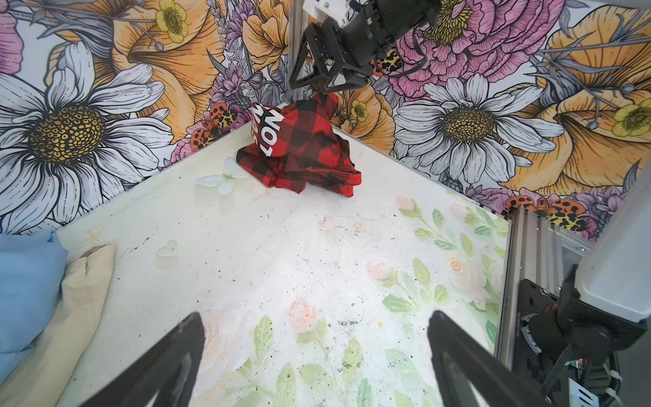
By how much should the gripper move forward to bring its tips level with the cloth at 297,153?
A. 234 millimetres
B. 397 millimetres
B. 397 millimetres
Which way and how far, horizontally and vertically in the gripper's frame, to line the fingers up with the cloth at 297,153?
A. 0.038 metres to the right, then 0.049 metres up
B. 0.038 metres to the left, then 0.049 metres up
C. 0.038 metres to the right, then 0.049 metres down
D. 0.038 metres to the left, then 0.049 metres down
D. 0.038 metres to the left, then 0.049 metres down
